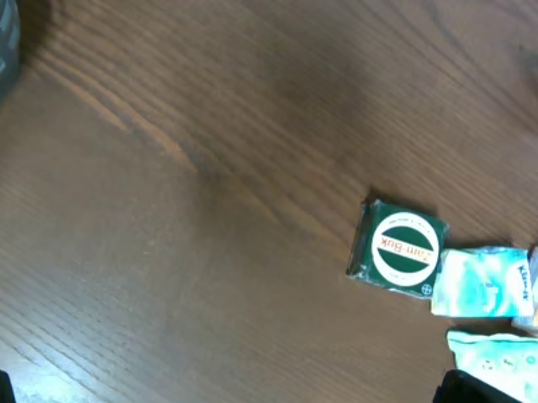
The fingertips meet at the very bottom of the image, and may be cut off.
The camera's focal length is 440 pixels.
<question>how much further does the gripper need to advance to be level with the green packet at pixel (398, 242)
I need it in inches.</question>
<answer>~8.9 inches.</answer>
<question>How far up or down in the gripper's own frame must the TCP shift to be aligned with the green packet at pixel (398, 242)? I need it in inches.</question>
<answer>2.9 inches down.</answer>
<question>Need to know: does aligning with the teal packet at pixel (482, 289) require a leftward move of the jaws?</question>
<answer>No.</answer>
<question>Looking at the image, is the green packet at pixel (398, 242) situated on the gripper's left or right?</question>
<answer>Right.</answer>
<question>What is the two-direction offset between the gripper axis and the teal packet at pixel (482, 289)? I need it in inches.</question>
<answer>7.9 inches right, 4.2 inches down.</answer>
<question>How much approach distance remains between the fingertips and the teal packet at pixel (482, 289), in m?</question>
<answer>~0.212 metres.</answer>
